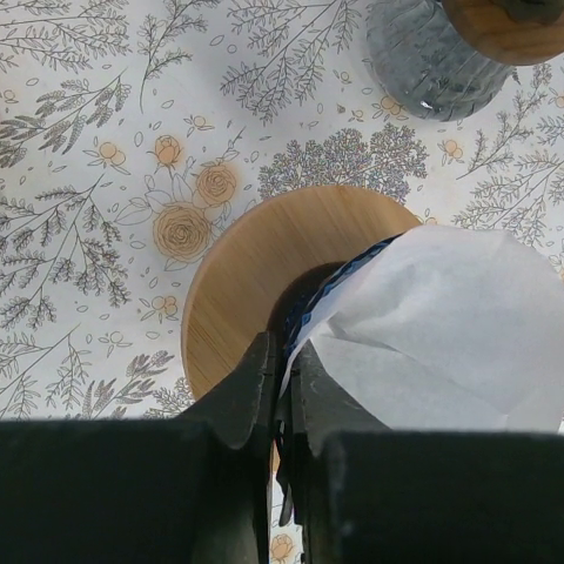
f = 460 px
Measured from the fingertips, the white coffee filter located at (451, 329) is 52 millimeters away.
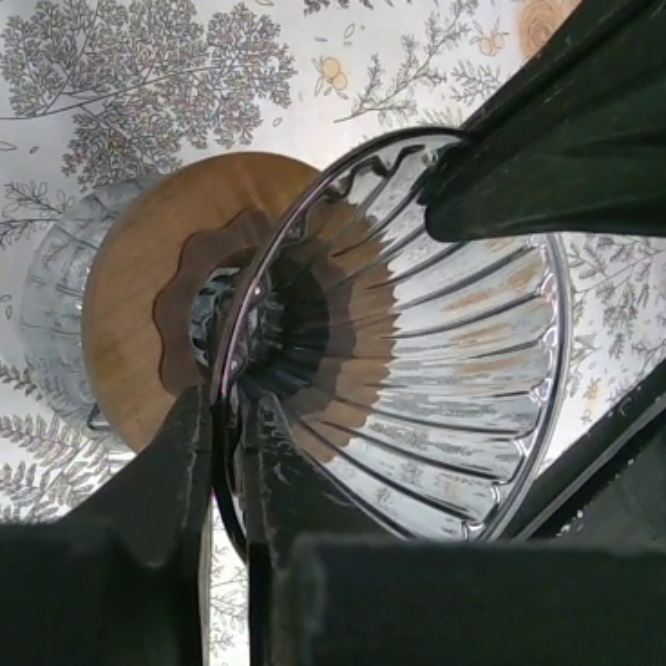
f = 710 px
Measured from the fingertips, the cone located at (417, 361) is 70 millimeters away.
